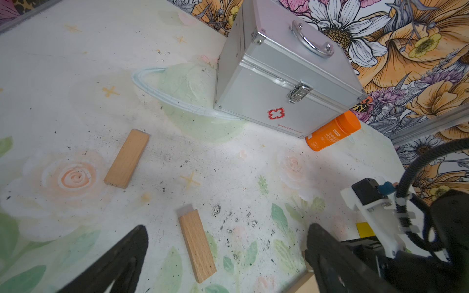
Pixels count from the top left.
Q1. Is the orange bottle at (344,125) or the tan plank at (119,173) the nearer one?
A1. The tan plank.

